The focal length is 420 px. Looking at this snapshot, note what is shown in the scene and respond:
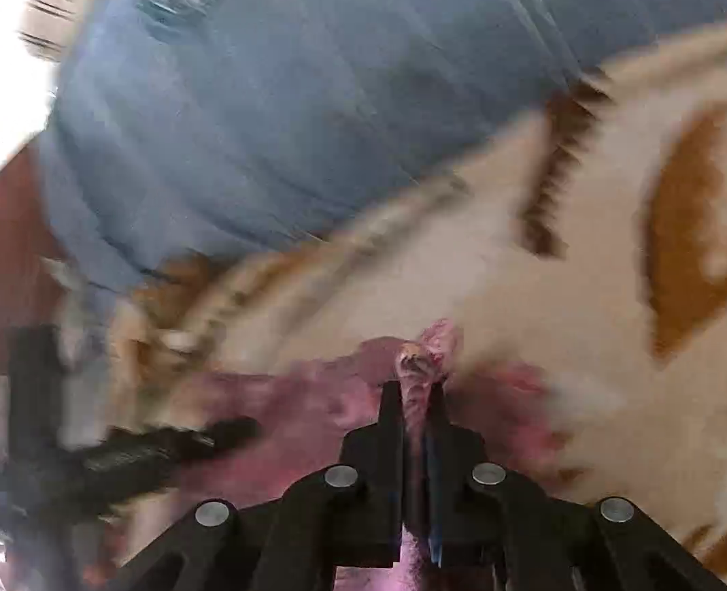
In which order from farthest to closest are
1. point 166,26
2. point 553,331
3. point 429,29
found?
point 166,26 → point 429,29 → point 553,331

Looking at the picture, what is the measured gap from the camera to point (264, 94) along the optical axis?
30.2cm

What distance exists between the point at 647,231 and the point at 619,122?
0.089 metres

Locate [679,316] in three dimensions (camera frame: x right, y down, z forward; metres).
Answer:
(0.103, 0.008, 0.108)

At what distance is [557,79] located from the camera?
0.771ft

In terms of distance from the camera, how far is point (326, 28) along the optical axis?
260mm

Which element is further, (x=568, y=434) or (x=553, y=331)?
(x=553, y=331)

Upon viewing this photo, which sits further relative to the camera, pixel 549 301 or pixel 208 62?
pixel 208 62

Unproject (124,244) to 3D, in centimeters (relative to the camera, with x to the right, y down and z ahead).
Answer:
(-30.8, -6.2, 46.9)

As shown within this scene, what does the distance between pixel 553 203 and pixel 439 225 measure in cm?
8.0

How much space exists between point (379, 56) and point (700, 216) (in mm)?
233

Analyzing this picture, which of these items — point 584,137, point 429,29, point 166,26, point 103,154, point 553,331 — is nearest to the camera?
point 553,331

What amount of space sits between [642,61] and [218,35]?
1.063 feet

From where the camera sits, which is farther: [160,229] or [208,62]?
[160,229]

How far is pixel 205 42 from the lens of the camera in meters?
0.292

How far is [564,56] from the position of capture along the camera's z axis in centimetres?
22.3

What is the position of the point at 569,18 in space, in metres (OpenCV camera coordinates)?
(0.132, -0.184, 0.205)

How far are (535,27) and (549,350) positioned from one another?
0.217 metres

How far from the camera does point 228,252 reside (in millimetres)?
429

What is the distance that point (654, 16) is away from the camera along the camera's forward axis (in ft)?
0.588

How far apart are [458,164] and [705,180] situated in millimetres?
184

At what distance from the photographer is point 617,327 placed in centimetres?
12.5

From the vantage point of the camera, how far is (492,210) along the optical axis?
0.730 ft
